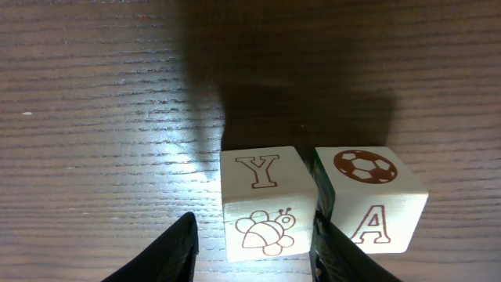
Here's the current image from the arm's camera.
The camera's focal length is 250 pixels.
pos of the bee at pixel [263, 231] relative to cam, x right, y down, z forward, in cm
(0.5, 3.1, 8.5)

